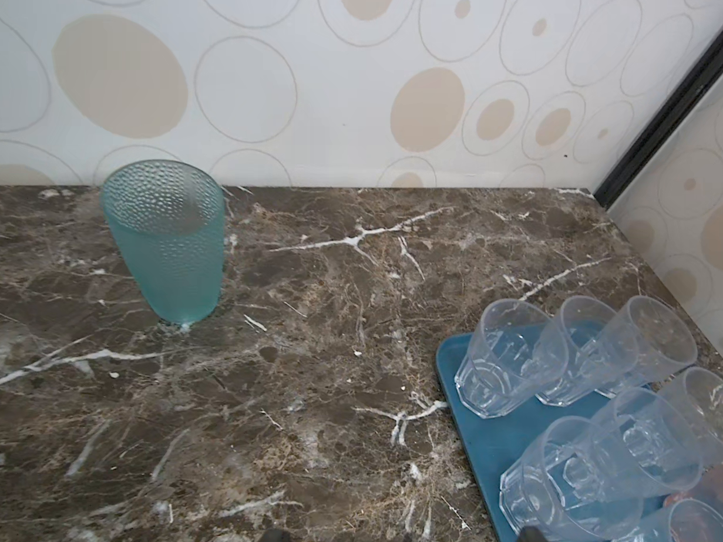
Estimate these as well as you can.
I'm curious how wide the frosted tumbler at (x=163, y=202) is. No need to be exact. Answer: Roughly 0.08 m
